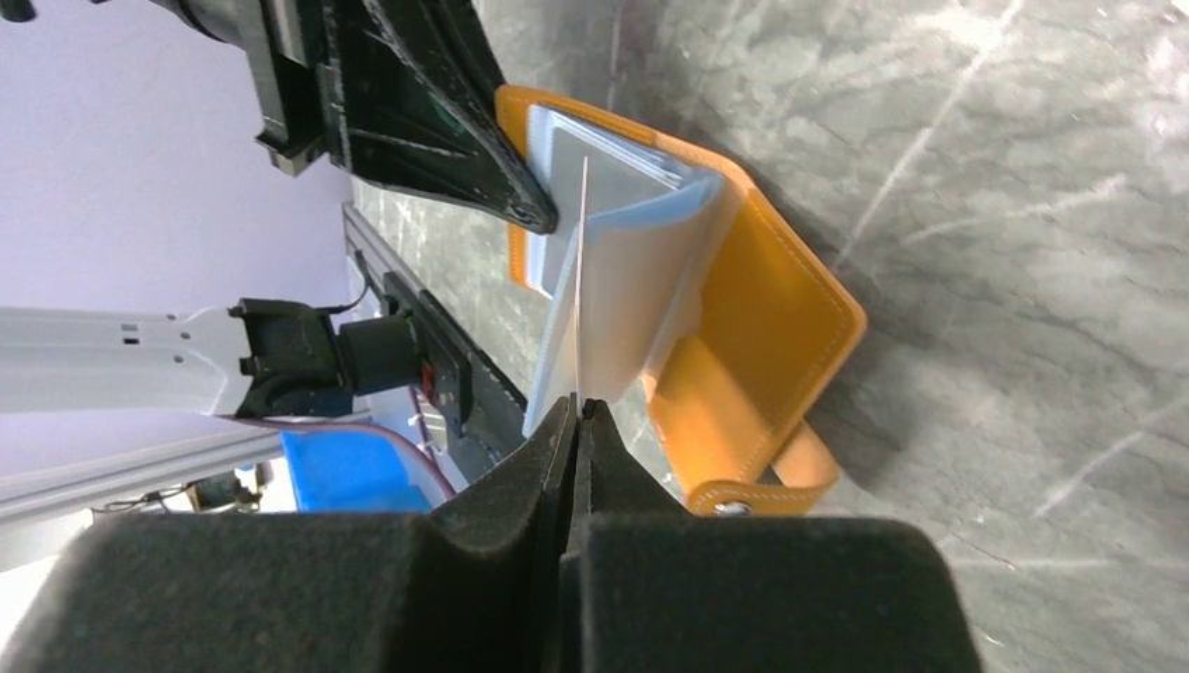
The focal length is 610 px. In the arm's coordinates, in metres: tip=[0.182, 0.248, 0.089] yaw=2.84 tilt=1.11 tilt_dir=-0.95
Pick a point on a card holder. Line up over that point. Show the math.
Card holder: pixel (741, 375)
Going straight down, the gripper lands at: (769, 362)
Error right in the image ≈ -0.011 m
Error up in the image ≈ -0.008 m
Image right, in the arm's axes = (cos(yaw), sin(yaw)) = (cos(2.84), sin(2.84)) = (-0.955, 0.297)
Image up, in the arm's axes = (-sin(yaw), cos(yaw)) = (-0.297, -0.955)
Move = error right × image right + error up × image up = -0.011 × (-0.955, 0.297) + (-0.008) × (-0.297, -0.955) = (0.013, 0.004) m
New position = tip + move = (0.182, 0.248) + (0.013, 0.004) = (0.195, 0.252) m
Distance to move = √(0.013² + 0.004²) = 0.014 m
Lined up before moving (within 0.02 m)? 0.014 < 0.02, so yes
